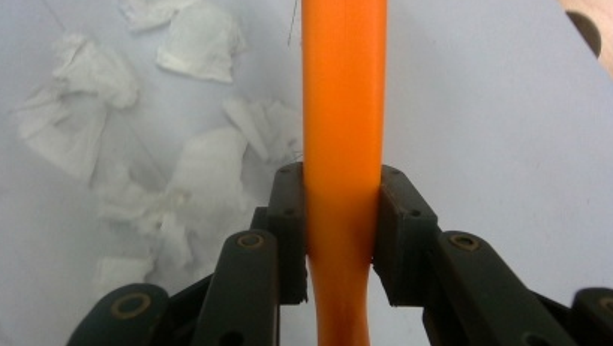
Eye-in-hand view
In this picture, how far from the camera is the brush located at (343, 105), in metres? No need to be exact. The brush located at (343, 105) sits 0.08 meters from the camera.
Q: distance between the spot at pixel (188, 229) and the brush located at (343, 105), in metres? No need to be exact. The spot at pixel (188, 229) and the brush located at (343, 105) are 0.15 meters apart.
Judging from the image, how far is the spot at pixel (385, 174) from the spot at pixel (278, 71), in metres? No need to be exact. Measured point to point, the spot at pixel (385, 174) and the spot at pixel (278, 71) are 0.13 meters apart.
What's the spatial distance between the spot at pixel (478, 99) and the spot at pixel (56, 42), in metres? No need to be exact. The spot at pixel (478, 99) and the spot at pixel (56, 42) sit about 0.27 meters from each other.
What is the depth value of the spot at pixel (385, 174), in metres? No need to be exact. The range from the camera to the spot at pixel (385, 174) is 0.10 meters.
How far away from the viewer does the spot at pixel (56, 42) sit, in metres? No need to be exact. The distance between the camera and the spot at pixel (56, 42) comes out to 0.20 meters.
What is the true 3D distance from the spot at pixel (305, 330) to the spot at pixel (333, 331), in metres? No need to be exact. A straight line from the spot at pixel (305, 330) to the spot at pixel (333, 331) would be 0.11 meters long.
